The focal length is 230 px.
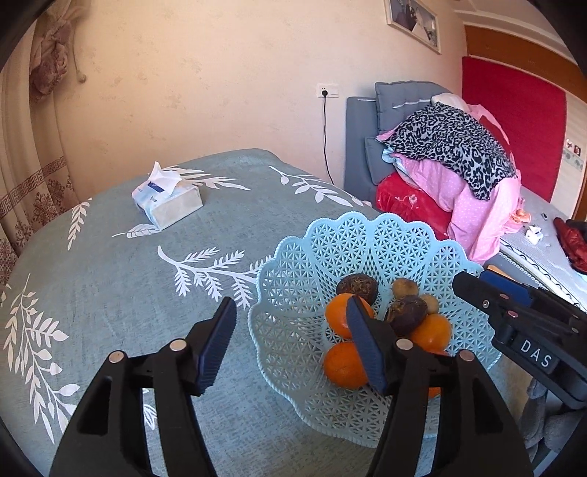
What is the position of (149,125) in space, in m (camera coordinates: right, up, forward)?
(-0.666, 0.551, 0.806)

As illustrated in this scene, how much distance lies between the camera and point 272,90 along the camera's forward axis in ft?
3.397

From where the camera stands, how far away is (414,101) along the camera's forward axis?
1254mm

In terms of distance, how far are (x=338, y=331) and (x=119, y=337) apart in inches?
8.85

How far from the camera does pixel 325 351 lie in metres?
0.175

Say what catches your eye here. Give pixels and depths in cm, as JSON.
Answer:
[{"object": "tissue pack", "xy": [167, 202], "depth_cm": 31.0}, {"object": "leaf-patterned cloth", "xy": [206, 272], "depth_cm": 25.3}]

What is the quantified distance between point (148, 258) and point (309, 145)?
129.3 cm

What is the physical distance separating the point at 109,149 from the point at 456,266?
1255mm

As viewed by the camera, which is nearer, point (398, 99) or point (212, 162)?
point (212, 162)

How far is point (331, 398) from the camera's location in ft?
0.421

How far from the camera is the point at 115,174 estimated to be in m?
0.816

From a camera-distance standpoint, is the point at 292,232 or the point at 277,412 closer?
the point at 277,412

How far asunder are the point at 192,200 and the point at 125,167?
0.852 metres

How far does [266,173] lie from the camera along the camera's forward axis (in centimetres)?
47.0

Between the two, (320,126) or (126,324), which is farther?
(320,126)

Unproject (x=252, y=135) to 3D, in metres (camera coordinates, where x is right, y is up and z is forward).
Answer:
(-0.207, 0.585, 1.127)

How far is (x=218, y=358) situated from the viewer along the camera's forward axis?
0.078 meters

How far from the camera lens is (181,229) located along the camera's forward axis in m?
0.315
